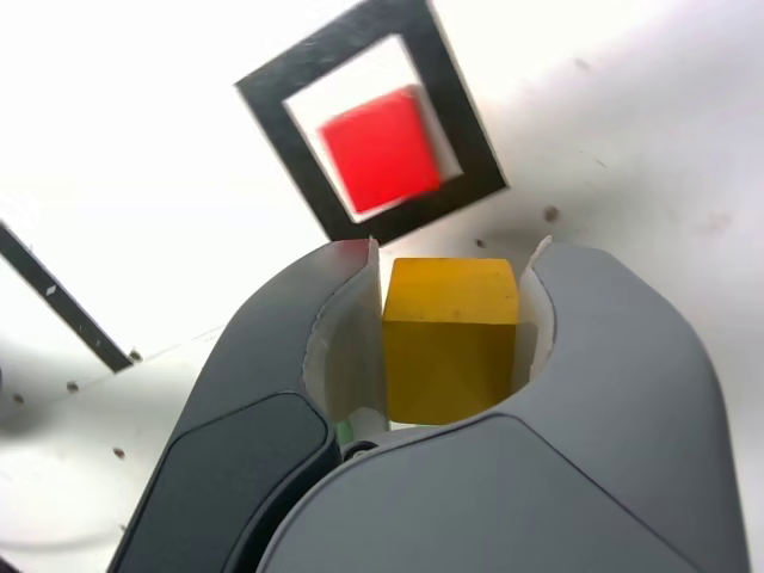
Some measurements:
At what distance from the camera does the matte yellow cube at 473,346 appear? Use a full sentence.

The camera's distance to the matte yellow cube at 473,346 comes out to 12.3 centimetres.

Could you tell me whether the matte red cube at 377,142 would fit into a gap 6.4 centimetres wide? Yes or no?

yes

